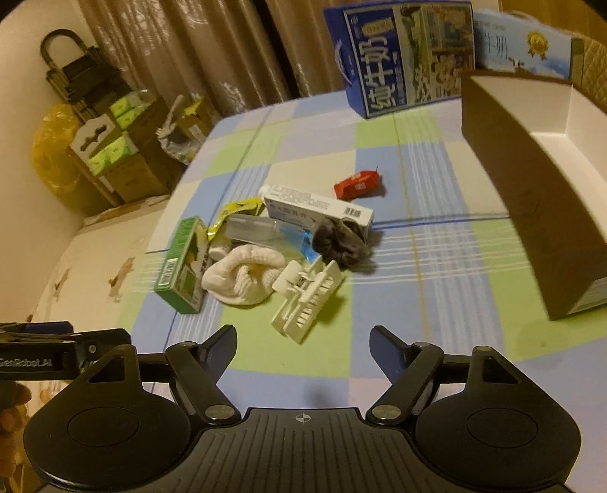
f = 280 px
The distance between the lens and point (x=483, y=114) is 265 mm.
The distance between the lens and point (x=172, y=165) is 1110 mm.
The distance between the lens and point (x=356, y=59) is 382 mm.
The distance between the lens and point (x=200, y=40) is 1068 mm.
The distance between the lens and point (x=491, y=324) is 218 mm.
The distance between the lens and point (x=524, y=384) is 56 mm.
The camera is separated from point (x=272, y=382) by 250 mm.
